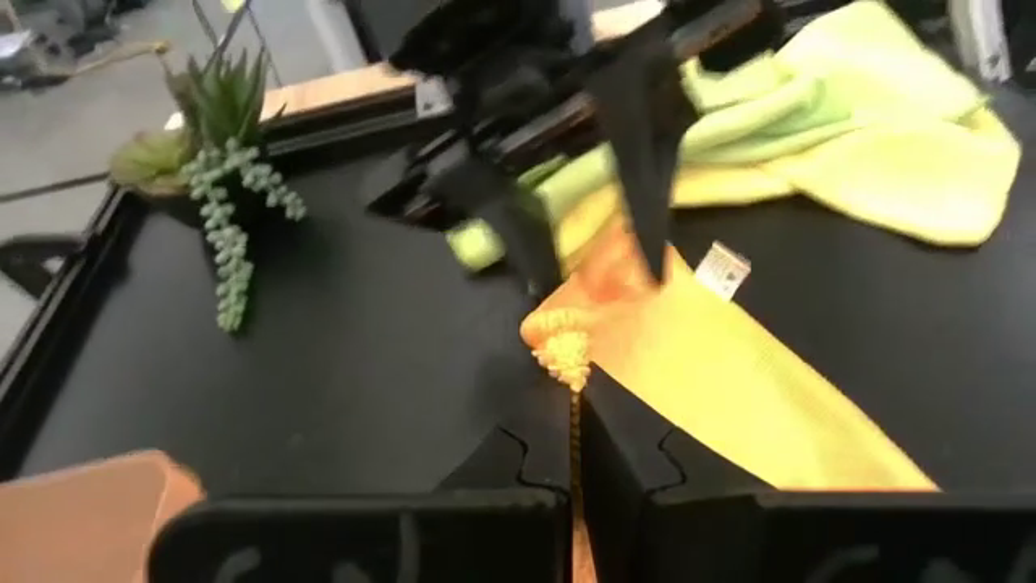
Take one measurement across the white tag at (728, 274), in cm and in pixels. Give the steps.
Physical size ≈ 2.7 cm
Opposite edges: (704, 258), (742, 283)
Size in the image = √((742 − 704)² + (283 − 258)²) = 45 px
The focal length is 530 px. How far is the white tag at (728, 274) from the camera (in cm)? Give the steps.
Distance from the camera = focal length × physical size ÷ size in the image = 530 × 2.7 ÷ 45 = 31.8 cm
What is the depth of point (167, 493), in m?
0.213
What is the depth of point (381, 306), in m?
0.352
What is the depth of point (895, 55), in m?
0.400
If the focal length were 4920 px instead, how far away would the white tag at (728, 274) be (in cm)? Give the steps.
Distance from the camera = focal length × physical size ÷ size in the image = 4920 × 2.7 ÷ 45 = 295.2 cm
